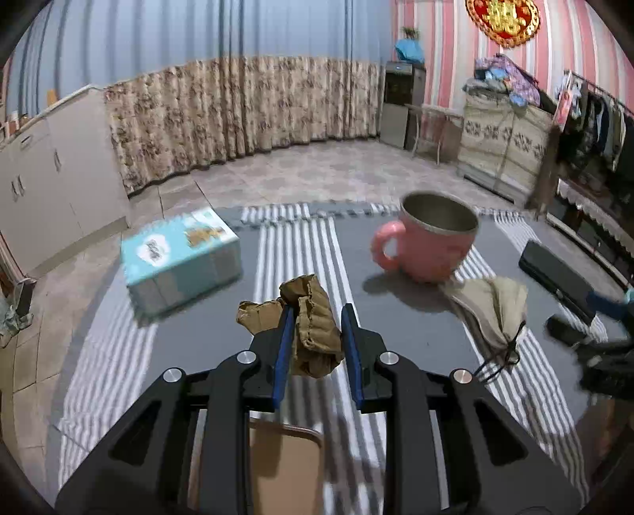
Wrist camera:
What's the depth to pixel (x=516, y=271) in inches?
9.3 inches
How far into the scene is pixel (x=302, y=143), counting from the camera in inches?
96.2 inches
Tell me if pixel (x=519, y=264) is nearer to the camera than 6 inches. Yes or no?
No
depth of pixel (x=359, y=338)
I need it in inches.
3.3 inches
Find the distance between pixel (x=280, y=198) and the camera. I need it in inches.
56.2 inches
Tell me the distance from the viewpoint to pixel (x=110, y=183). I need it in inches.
41.8 inches
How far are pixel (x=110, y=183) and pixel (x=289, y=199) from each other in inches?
46.0 inches
